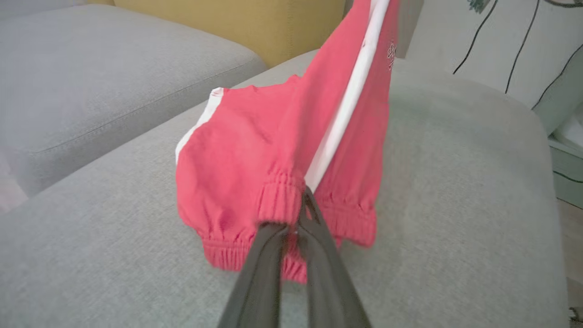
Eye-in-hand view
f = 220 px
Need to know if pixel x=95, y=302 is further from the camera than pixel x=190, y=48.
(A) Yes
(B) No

B

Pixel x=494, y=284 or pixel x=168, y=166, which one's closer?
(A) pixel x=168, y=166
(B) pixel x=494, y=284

B

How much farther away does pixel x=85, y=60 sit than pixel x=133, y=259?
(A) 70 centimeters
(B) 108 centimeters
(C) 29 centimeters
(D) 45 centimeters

C

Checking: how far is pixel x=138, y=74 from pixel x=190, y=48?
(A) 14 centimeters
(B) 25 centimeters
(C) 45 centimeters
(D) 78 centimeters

A

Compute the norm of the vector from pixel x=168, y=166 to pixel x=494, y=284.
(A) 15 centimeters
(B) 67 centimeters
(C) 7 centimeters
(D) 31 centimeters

D

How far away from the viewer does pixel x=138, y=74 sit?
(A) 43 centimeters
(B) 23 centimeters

A

